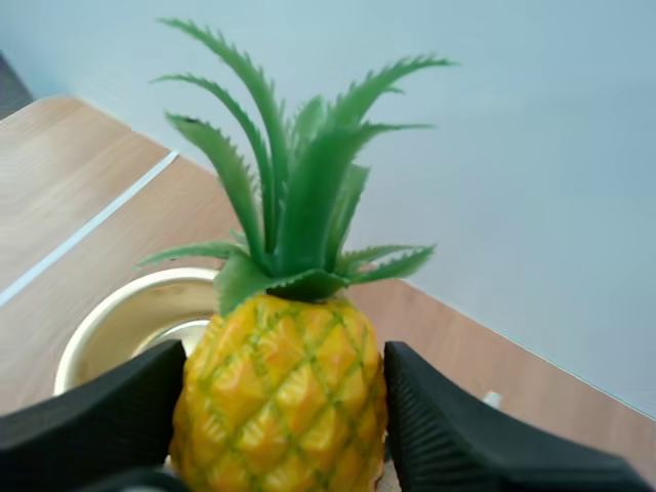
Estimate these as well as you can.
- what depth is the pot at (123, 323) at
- Roughly 12.6 inches
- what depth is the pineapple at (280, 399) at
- Roughly 3.5 inches
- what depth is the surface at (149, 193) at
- Roughly 18.4 inches
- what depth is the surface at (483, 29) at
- Roughly 8.1 inches
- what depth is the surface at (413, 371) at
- Roughly 3.8 inches
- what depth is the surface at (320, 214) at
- Roughly 3.8 inches
